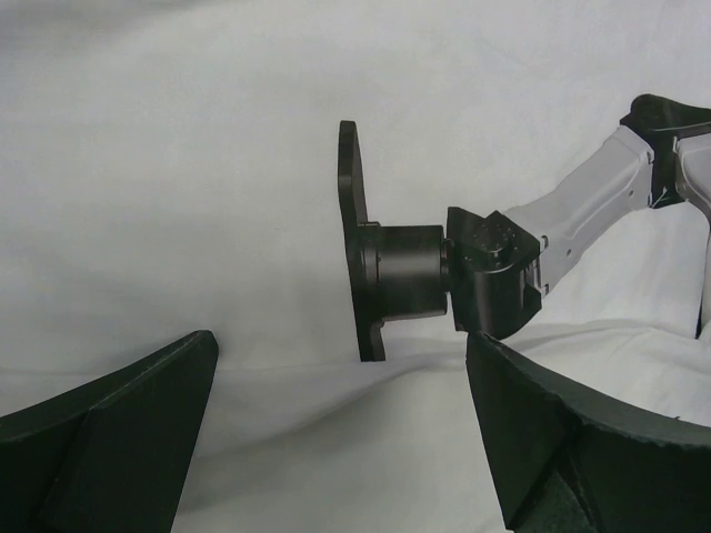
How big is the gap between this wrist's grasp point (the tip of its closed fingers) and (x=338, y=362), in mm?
19

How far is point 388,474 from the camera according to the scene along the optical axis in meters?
0.176

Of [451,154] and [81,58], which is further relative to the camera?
[451,154]

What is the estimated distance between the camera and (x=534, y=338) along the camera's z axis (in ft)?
0.688

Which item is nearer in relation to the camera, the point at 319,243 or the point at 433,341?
the point at 319,243

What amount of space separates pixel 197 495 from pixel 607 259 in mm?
222

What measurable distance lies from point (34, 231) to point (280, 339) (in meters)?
0.082

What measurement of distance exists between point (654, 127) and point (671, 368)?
13.9cm

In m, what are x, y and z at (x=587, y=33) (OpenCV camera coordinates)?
(0.112, -0.118, 0.213)

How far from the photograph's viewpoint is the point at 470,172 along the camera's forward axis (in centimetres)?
18.5

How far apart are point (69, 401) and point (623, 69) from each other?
0.894 feet

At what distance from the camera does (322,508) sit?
16.5 centimetres

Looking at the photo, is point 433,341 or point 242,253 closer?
point 242,253

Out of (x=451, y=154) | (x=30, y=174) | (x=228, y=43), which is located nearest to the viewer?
(x=30, y=174)

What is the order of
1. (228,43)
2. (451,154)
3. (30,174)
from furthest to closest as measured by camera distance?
(451,154) > (228,43) > (30,174)

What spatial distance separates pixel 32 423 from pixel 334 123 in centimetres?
12.9

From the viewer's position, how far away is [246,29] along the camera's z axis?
15.0cm

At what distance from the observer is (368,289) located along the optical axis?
6.52 inches

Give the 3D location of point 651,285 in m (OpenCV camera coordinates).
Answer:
(0.165, 0.009, 0.244)

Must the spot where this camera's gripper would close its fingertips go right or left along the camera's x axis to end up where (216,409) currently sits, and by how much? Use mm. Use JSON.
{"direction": "left", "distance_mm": 42}

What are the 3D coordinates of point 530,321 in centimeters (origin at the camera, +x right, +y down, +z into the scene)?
(8.0, 2.5, 20.7)

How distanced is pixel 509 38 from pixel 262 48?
4.47 inches

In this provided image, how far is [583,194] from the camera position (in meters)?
0.206

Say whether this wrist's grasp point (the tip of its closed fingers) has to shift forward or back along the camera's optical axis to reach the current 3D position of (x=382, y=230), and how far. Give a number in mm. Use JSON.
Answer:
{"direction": "forward", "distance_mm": 20}

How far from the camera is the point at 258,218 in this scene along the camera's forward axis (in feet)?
0.503

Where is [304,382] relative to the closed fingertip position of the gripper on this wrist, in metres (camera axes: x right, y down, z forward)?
(-0.013, 0.017, 0.010)

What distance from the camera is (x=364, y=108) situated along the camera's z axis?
16.6 centimetres
